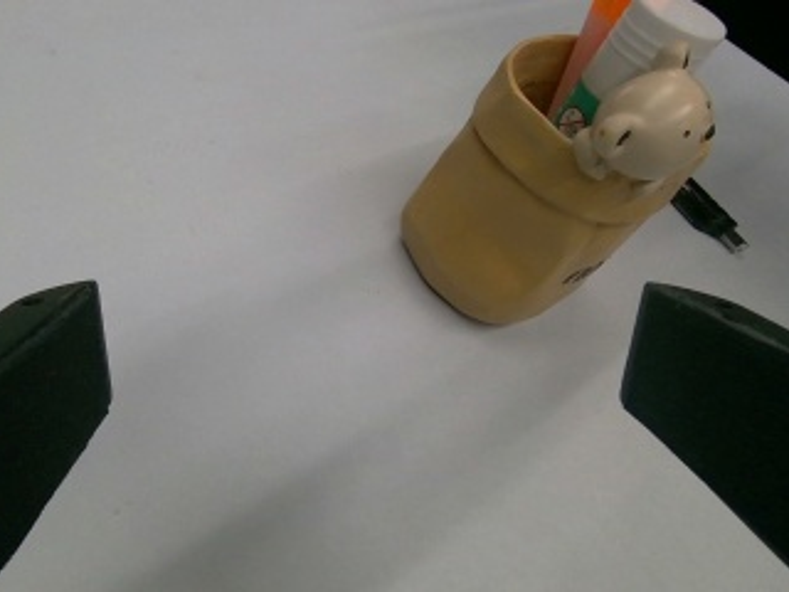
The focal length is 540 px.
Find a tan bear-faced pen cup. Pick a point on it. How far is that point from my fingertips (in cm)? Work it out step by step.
Where the fingertips would meet: pixel (376, 331), depth ≈ 11.4 cm
Tan bear-faced pen cup: pixel (516, 225), depth ≈ 16.8 cm
Ahead = object depth - fingertip depth = 16.8 - 11.4 = 5.4 cm
Right of the fingertips ≈ 4.9 cm
Down from the fingertips ≈ -3.0 cm
Total distance = sqrt(ahead^2 + right^2 + down^2) = sqrt(5.4^2 + 4.9^2 + (-3.0)^2) = 7.9 cm
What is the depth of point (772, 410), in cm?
7.0
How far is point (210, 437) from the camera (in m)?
0.159
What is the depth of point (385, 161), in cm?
24.6
